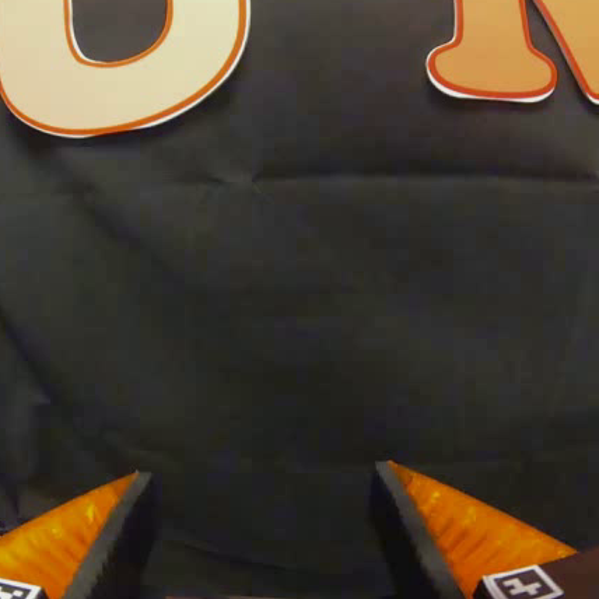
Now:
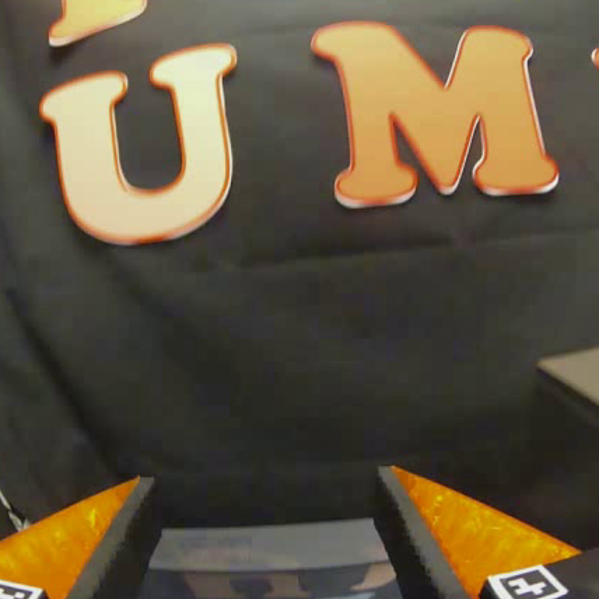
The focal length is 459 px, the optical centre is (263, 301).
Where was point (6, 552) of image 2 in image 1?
on the gripper
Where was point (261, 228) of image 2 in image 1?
[293, 122]
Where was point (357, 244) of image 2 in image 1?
[448, 163]
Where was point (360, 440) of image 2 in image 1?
[406, 444]
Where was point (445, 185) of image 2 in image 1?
[595, 93]
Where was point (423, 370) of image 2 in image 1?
[514, 361]
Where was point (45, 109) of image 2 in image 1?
out of view
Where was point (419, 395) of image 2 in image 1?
[499, 394]
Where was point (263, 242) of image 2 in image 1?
[296, 142]
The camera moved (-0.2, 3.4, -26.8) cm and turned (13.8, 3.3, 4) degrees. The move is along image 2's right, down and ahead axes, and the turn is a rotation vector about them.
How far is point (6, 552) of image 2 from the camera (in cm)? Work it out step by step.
Same point in image 1: it moves with the camera, so can't triangulate
Estimated depth ~ 8.8 cm
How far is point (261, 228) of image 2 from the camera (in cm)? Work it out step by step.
Same point in image 1: (293, 122)
Lens distortion: too large to triangulate
Estimated depth ~ 67.9 cm
